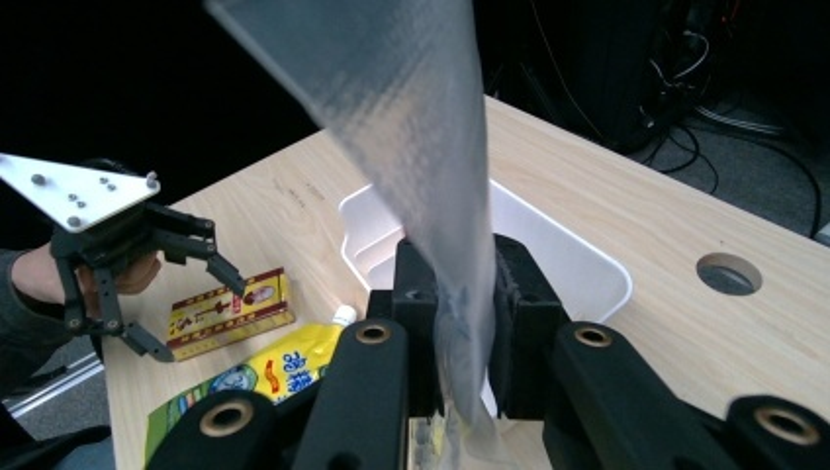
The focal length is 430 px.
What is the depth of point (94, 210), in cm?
28.4
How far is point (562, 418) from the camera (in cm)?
7.1
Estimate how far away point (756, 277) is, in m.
0.38
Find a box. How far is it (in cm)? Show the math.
Location: (218, 318)
Edges: (167, 335), (288, 293)
Span in pixels = sqrt((288 - 167)**2 + (335 - 293)**2) = 128 px
Real span ~ 12.2 cm
Depth = focal length * real span / span in pixels = 430 * 12.2 / 128 = 41.0 cm
